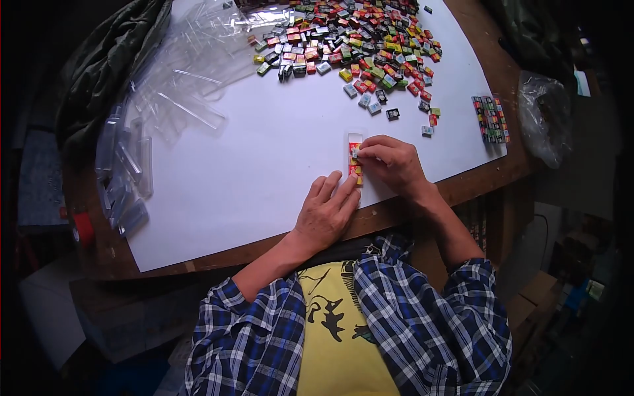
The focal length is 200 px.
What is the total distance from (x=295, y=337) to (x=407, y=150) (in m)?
0.30

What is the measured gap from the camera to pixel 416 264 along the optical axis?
0.63 m

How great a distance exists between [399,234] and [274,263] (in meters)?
0.28

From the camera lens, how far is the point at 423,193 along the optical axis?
300 millimetres

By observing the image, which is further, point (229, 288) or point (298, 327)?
point (229, 288)

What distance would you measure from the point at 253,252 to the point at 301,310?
189 mm

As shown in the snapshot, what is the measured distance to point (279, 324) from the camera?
202mm

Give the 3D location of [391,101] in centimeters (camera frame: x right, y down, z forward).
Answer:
(14.8, -20.0, 35.8)

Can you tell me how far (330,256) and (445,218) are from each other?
0.21 m

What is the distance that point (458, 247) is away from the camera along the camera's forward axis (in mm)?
290

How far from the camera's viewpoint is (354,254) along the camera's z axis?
0.35 m

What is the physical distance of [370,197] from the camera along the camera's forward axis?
1.234 feet

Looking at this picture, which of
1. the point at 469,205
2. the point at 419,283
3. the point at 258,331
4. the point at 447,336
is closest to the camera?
the point at 447,336

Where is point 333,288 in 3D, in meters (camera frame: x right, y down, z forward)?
(0.021, 0.126, 0.275)

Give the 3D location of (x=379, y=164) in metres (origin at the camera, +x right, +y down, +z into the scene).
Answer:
(0.100, -0.060, 0.321)

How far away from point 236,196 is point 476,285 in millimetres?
443

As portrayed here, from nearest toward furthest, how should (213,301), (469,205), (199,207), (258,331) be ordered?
(258,331)
(213,301)
(199,207)
(469,205)

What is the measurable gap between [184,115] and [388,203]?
1.499ft

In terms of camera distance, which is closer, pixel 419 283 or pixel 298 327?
pixel 298 327

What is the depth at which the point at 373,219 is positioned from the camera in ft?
1.28

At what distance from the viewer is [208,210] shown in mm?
359

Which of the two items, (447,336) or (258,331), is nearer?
(447,336)

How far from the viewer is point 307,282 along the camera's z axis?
29.9 cm
